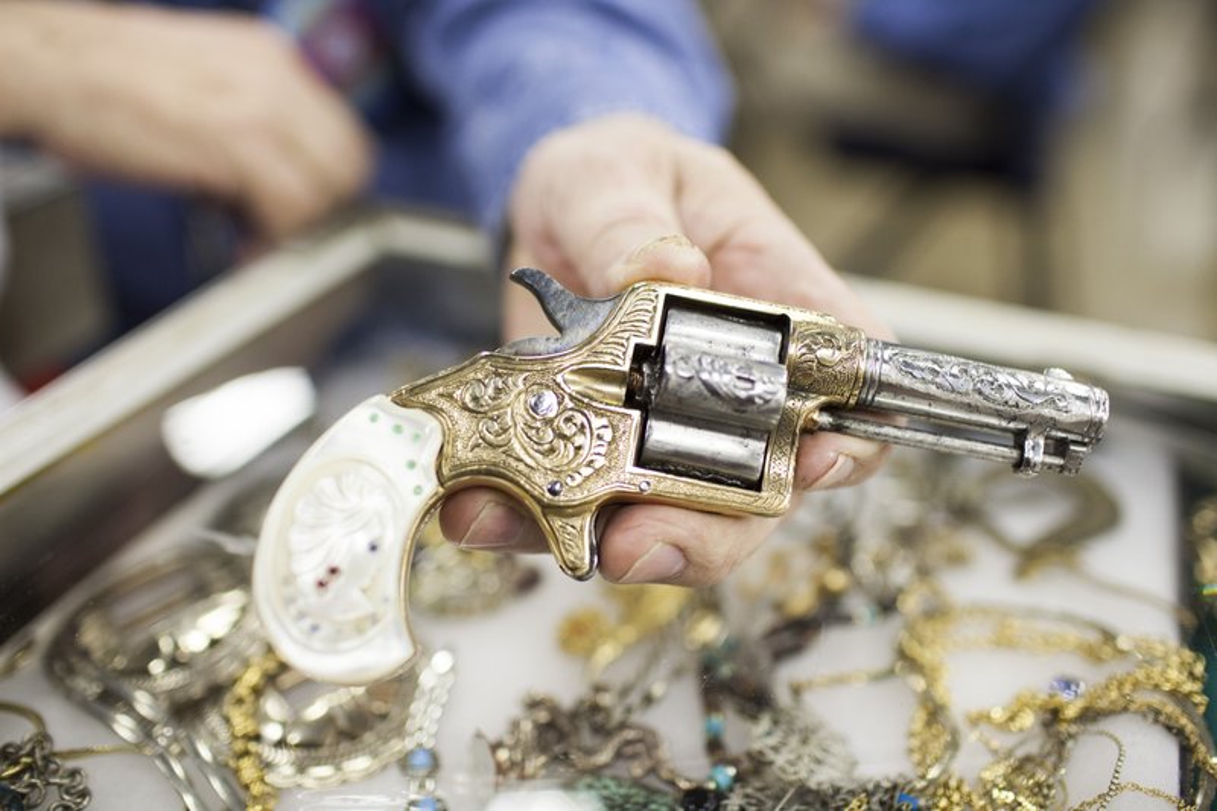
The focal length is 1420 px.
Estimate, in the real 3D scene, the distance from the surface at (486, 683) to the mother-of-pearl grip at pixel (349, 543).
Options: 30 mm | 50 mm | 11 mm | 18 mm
50 mm

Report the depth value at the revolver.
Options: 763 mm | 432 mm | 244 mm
244 mm

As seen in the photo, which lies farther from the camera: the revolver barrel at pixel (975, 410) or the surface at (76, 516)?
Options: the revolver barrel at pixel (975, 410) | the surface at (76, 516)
the surface at (76, 516)

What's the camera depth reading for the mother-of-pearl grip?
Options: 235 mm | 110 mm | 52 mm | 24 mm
235 mm

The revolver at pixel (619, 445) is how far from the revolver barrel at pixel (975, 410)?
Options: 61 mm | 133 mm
61 mm

